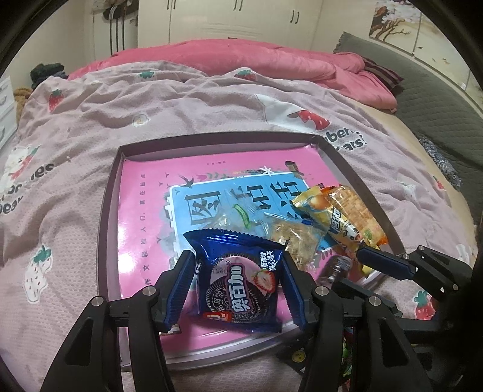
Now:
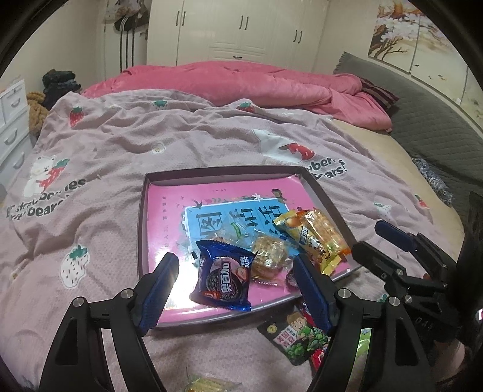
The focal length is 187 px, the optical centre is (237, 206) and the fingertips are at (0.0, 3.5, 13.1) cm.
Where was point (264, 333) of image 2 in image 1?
[289, 363]
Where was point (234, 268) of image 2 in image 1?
[251, 274]
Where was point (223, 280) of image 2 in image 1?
[235, 294]
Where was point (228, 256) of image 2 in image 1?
[239, 254]
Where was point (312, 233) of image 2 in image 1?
[345, 217]
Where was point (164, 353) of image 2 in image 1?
out of view
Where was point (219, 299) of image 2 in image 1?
[232, 321]
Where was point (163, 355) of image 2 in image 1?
out of view
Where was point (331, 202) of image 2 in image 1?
[359, 178]
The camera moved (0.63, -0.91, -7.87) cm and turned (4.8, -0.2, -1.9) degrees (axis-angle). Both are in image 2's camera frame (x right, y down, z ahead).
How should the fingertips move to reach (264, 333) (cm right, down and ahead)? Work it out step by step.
Same point in image 1: (289, 363)
Lens distortion: too large to triangulate
Estimated depth ~ 17.4 cm
Right of the camera ~ 3.1 cm
Down from the camera ~ 14.4 cm
From the fingertips = (right, down, depth) - fingertips = (3.1, 14.4, 17.4) - (0.0, 3.5, 13.1) = (3.1, 10.9, 4.3) cm
Would closing now pinch that exact spot? no
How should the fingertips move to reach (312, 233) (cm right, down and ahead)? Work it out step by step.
Same point in image 1: (345, 217)
Lens distortion: too large to triangulate
Estimated depth ~ 25.8 cm
Right of the camera ~ 11.0 cm
Down from the camera ~ 4.0 cm
From the fingertips = (right, down, depth) - fingertips = (11.0, 4.0, 25.8) - (0.0, 3.5, 13.1) = (11.0, 0.5, 12.7) cm
Would closing now pinch that exact spot? no
